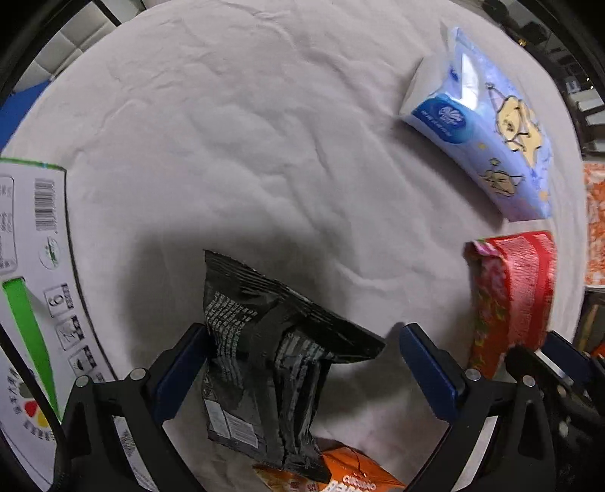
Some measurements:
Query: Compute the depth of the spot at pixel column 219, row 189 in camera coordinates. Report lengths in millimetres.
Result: 102mm, roughly.
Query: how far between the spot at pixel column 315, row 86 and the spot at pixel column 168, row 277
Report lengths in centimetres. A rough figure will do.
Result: That's roughly 13cm.
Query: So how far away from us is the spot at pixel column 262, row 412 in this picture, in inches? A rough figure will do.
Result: I'd estimate 3in.
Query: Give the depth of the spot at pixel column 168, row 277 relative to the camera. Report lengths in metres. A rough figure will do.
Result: 0.10m, roughly.
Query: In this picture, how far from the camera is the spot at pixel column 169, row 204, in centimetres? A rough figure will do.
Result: Around 10cm.
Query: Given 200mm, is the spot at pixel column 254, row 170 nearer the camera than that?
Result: yes
